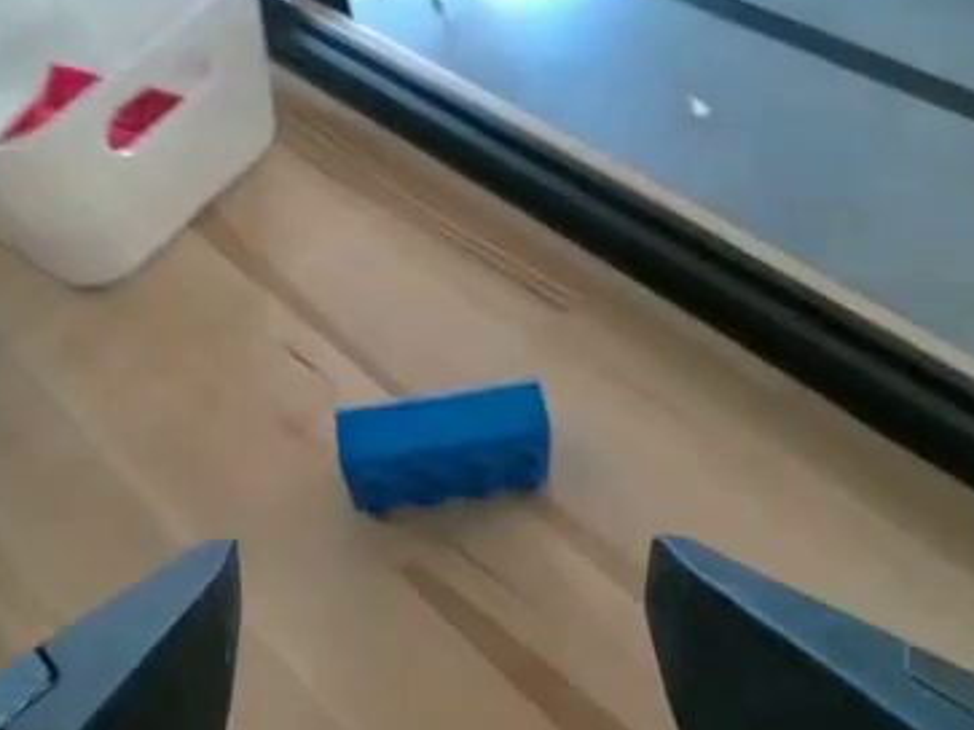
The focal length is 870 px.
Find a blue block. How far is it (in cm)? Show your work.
Pixel: (441, 444)
Edge pixels: (342, 464), (552, 434)
Size in the image = √((552 - 342)² + (464 - 434)²) = 212 px
Physical size ≈ 6.3 cm
Depth = focal length × physical size / size in the image = 870 × 6.3 / 212 = 25.9 cm
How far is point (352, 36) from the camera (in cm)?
40.3
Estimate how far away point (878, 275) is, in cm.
138.7
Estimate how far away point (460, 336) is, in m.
0.316
